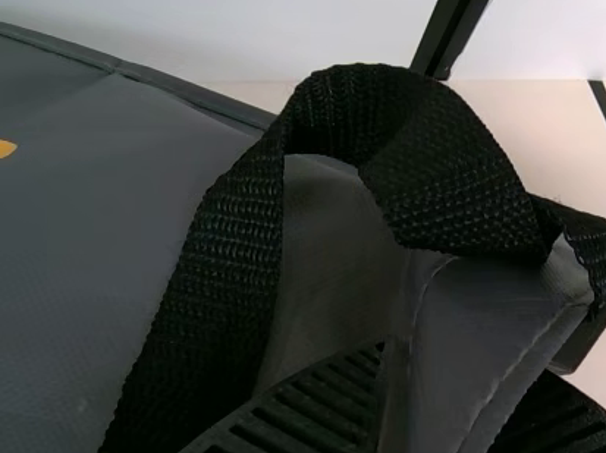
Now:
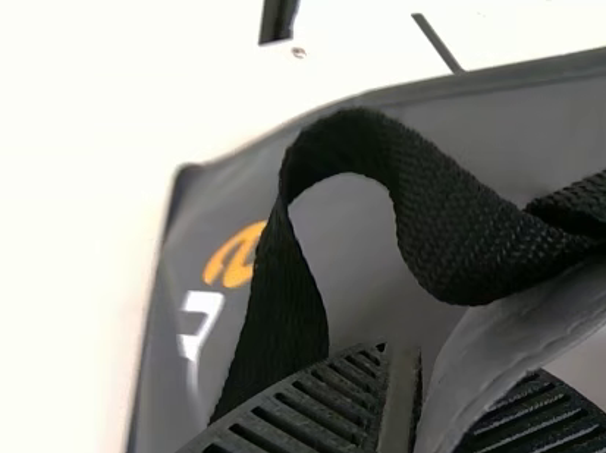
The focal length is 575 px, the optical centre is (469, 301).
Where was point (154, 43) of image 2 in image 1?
[285, 42]
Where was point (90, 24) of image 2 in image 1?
[212, 3]
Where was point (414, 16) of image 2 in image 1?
[596, 78]
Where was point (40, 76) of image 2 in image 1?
[138, 54]
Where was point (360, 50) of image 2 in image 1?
[524, 103]
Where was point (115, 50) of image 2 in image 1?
[235, 41]
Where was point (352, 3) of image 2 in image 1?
[532, 47]
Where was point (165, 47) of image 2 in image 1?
[296, 50]
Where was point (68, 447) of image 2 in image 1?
out of view
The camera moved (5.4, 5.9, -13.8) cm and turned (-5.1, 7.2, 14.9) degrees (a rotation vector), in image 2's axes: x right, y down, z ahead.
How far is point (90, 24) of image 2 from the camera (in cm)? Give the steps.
Match in image 1: (212, 3)
Lens distortion: small
Without the rotation = (212, 3) rotated by (5.1, -7.2, -14.9) degrees = (18, 6)
Shift in x = 18 - 90 = -72 px
Pixels from centre = 18 - 469 = -451 px
Depth = (focal length · move right - pixels from centre · move ahead) / shift = (575 · 5.4 - (-451) · (-13.8)) / (-72) = (3105 - 6223.8) / (-72) = -3118.8 / (-72) = 43.3 cm
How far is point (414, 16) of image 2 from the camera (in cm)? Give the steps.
Match in image 1: (596, 78)
Lens distortion: small
Without the rotation = (596, 78) rotated by (5.1, -7.2, -14.9) degrees = (457, 4)
Shift in x = 457 - 414 = 43 px
Pixels from centre = 457 - 469 = -12 px
Depth = (focal length · move right - pixels from centre · move ahead) / shift = (575 · 5.4 - (-12) · (-13.8)) / 43 = (3105 - 165.6) / 43 = 2939.4 / 43 = 68.4 cm
